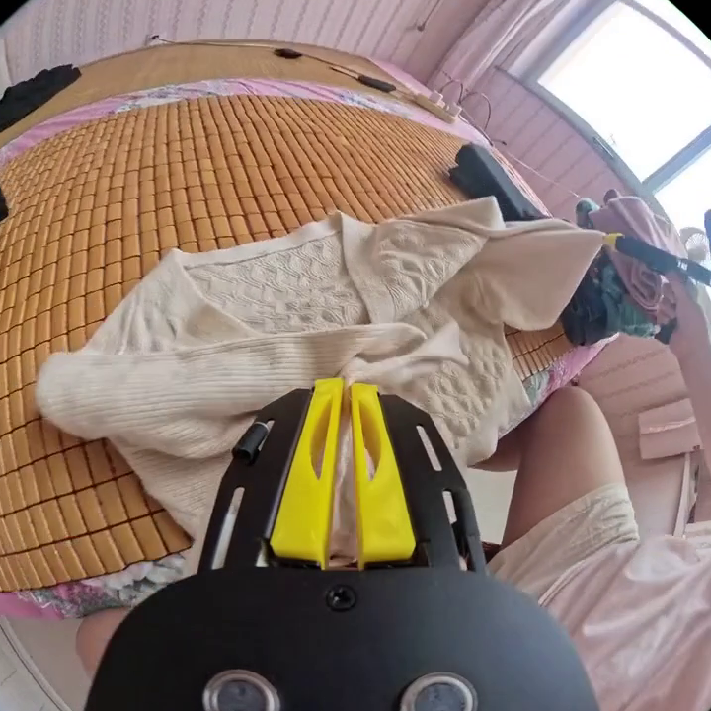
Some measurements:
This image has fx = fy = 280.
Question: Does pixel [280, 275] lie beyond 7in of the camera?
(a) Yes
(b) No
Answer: a

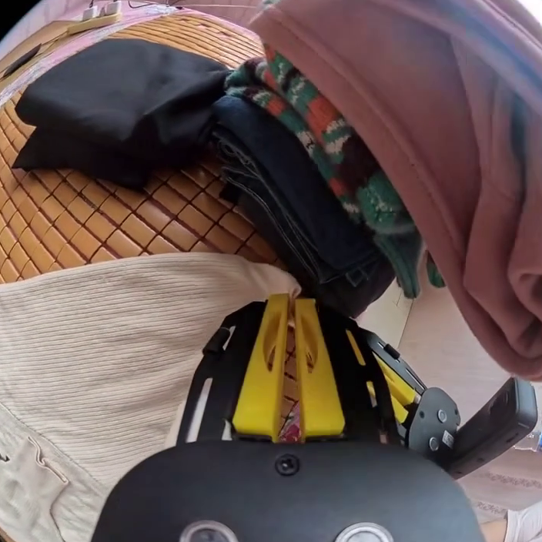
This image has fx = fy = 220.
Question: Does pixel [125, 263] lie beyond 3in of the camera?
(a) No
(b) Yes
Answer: b

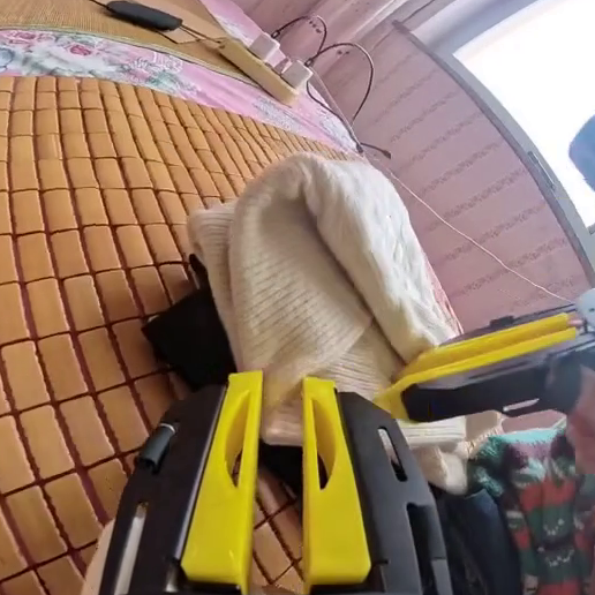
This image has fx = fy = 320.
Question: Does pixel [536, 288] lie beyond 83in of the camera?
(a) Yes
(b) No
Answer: b

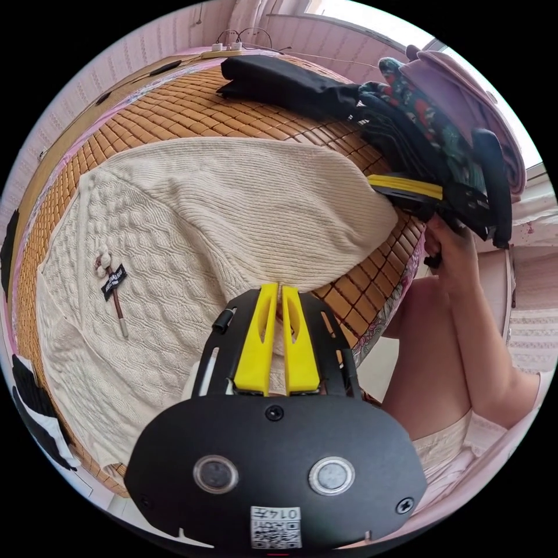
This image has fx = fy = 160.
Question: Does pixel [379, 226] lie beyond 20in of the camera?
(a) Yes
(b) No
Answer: b

